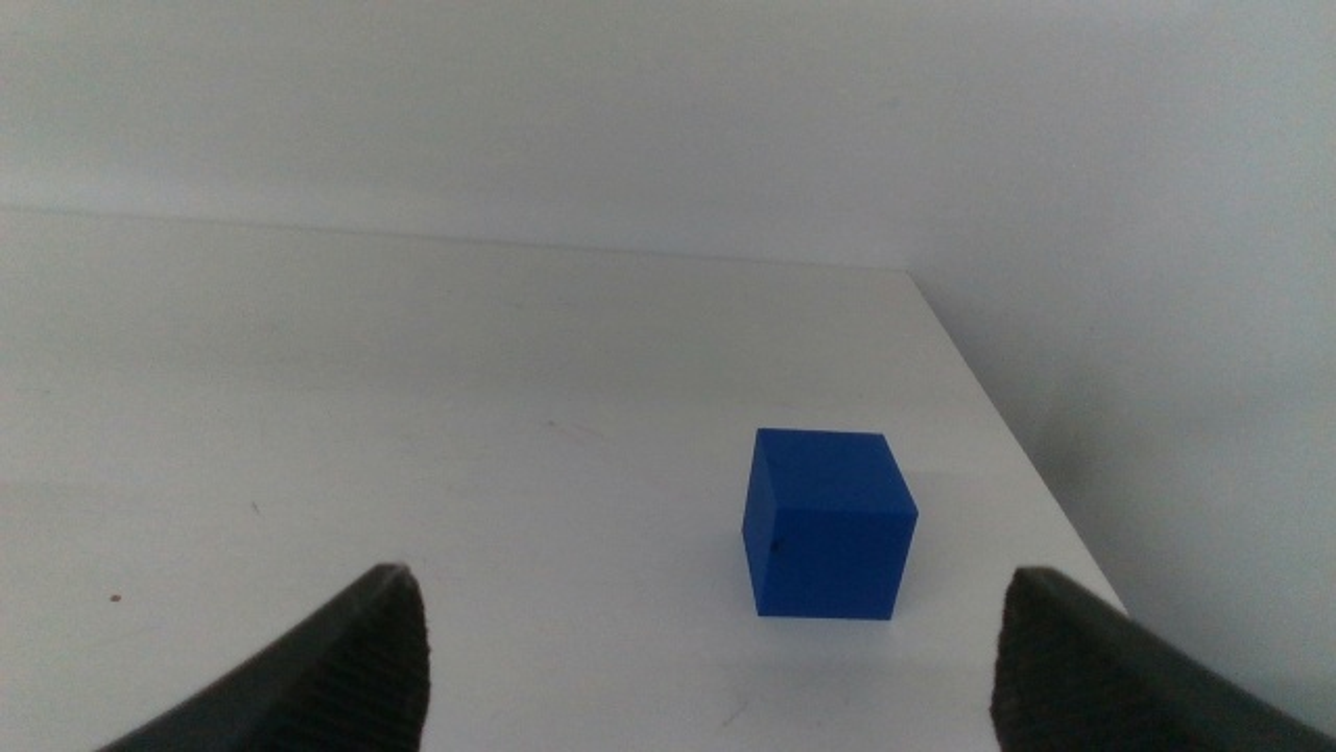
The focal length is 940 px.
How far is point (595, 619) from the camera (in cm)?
33.4
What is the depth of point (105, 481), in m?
0.380
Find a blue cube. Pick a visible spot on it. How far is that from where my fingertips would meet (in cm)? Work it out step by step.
Where the fingertips would meet: at (712, 635), depth ≈ 11.9 cm
Blue cube: at (827, 521), depth ≈ 32.2 cm
Forward = object depth − fingertip depth = 32.2 − 11.9 = 20.3 cm
Right of the fingertips ≈ 5.2 cm
Down from the fingertips ≈ 1.6 cm
Straight-line distance = √(forward² + right² + down²) = √(20.3² + 5.2² + 1.6²) = 21.0 cm
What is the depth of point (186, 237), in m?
0.609
